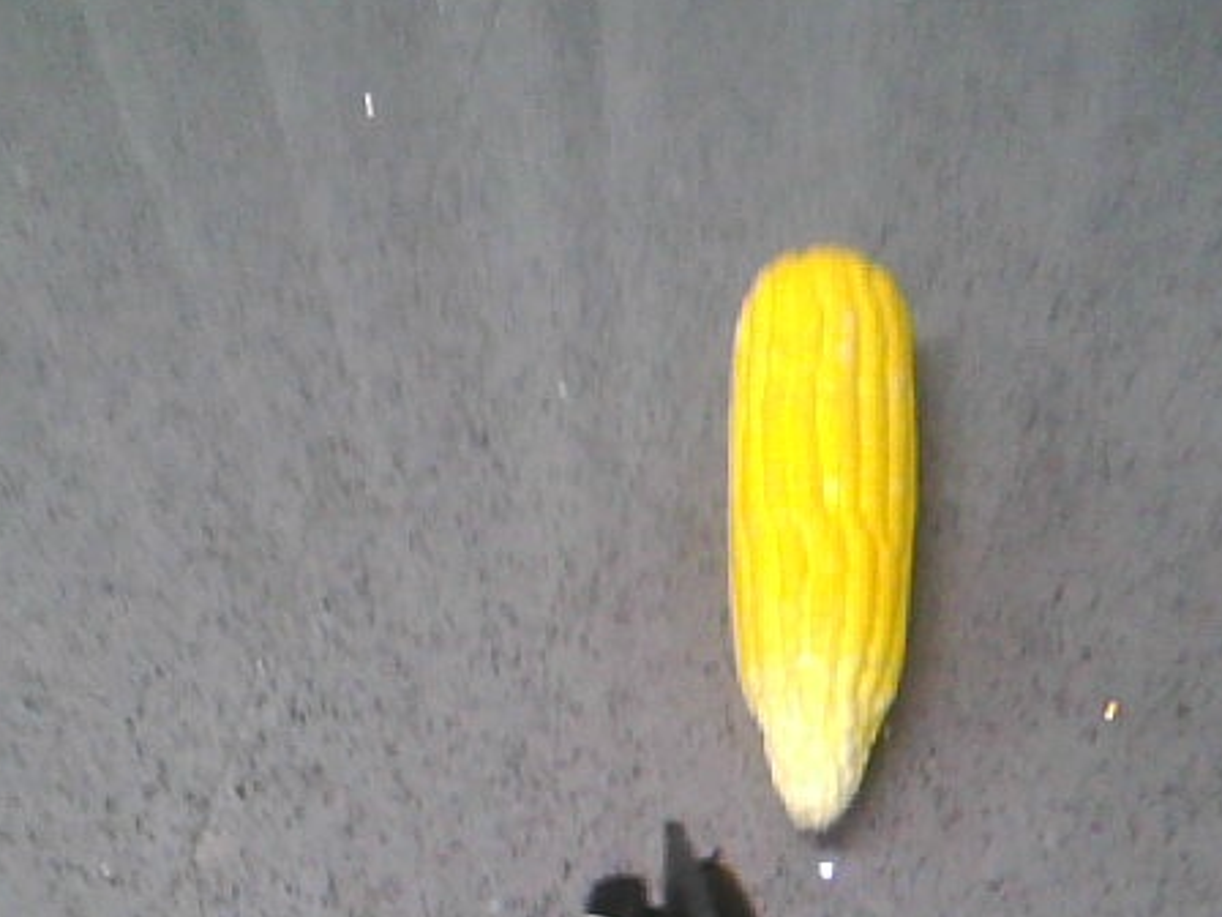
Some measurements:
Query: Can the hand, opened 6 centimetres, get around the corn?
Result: yes
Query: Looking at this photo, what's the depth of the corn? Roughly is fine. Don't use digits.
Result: thirty-four centimetres
